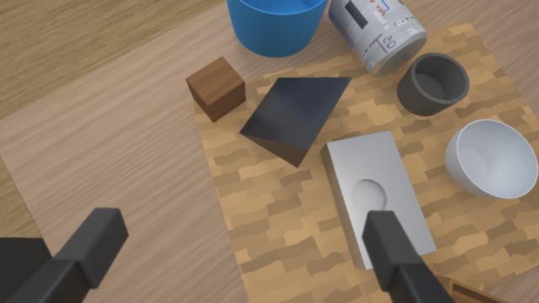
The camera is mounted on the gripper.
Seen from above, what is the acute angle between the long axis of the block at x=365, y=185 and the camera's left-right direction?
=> About 77 degrees.
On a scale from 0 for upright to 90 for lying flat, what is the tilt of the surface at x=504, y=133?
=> About 8 degrees.
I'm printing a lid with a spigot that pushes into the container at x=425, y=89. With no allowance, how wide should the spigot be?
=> About 6.1 centimeters.
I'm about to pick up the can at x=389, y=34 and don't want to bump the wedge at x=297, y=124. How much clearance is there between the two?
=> About 5.6 centimeters.
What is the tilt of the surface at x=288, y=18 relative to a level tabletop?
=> About 90 degrees.
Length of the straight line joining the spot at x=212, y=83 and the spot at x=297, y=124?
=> About 10.3 centimeters.
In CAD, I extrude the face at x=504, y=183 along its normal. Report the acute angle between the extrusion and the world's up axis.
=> About 61 degrees.
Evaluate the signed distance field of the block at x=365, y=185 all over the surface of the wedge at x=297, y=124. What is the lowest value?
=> About 1.2 centimeters.
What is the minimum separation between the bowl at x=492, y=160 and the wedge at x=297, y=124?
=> About 13.2 centimeters.
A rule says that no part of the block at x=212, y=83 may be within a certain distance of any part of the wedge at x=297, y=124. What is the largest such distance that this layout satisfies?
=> About 1.6 centimeters.
